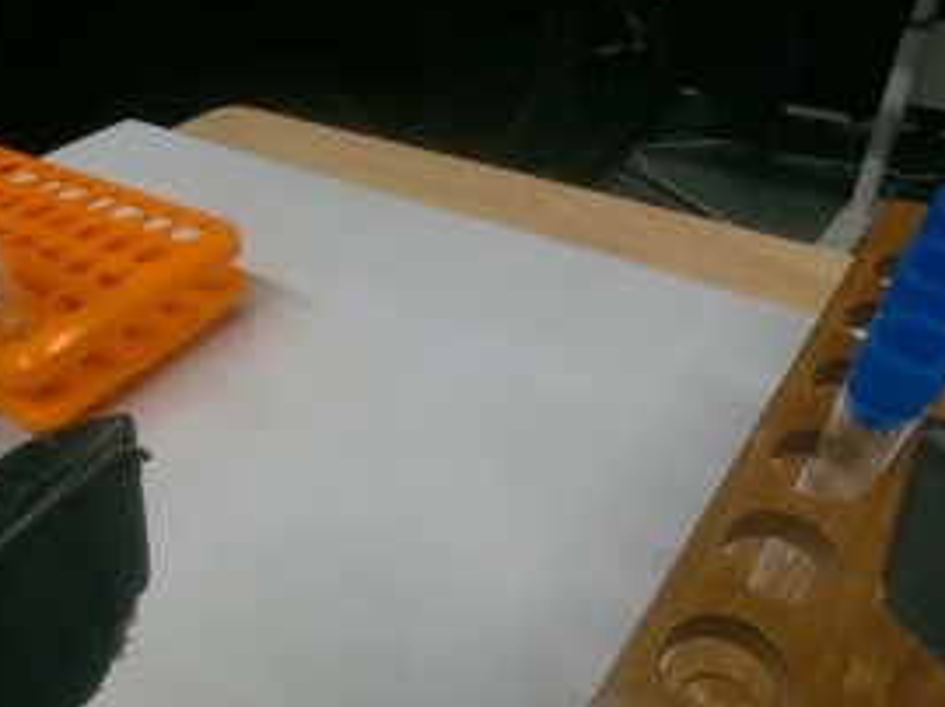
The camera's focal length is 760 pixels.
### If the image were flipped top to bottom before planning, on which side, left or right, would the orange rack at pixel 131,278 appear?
left

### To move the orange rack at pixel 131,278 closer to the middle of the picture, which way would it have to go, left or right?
right

